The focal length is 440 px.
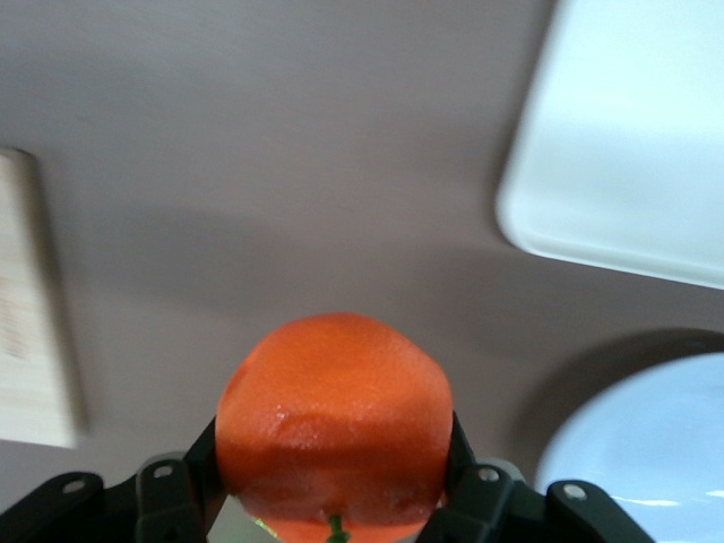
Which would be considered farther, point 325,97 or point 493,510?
point 325,97

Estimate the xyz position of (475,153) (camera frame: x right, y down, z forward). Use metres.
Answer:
(0.066, -0.074, 0.264)

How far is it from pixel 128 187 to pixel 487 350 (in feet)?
0.882

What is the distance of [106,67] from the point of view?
0.252 m

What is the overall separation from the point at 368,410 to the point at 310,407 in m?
0.015

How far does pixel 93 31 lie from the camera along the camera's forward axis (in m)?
0.245

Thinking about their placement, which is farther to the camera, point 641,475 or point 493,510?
point 641,475

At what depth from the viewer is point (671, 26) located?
0.755 ft

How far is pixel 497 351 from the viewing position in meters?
0.320

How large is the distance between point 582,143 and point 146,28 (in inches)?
10.13

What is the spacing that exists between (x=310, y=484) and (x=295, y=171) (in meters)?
0.202

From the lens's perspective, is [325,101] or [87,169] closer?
[325,101]

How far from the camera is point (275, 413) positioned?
0.366 feet

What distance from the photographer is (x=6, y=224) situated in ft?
0.917

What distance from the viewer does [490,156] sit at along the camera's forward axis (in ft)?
0.866

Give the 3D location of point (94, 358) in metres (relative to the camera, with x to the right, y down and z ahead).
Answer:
(-0.211, 0.063, 0.338)

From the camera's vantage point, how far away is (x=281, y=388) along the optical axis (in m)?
0.115

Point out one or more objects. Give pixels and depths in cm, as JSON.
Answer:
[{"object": "orange", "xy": [336, 422], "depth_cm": 11.0}]
